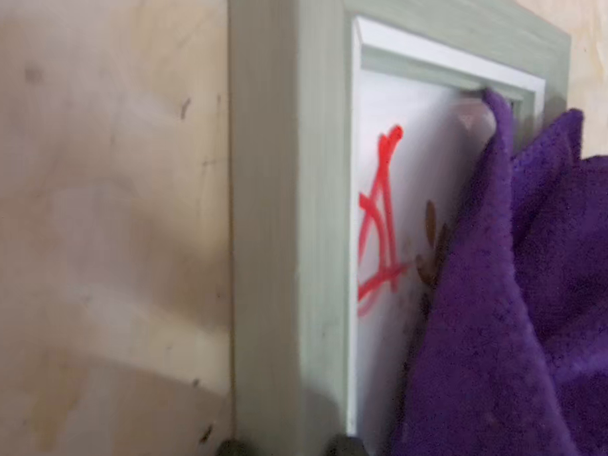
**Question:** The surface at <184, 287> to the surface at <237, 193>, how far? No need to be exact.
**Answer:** Roughly 2 centimeters in a straight line.

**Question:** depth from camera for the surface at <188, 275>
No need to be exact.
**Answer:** Looks like 9 centimeters.

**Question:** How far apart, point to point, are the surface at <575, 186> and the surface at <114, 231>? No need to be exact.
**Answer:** 15 centimeters

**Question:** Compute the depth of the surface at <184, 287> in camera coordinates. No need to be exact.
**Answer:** Roughly 9 centimeters.

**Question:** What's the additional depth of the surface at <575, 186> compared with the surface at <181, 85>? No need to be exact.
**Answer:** My estimate is 8 centimeters.

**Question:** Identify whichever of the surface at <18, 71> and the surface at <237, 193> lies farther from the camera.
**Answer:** The surface at <237, 193>, by depth.

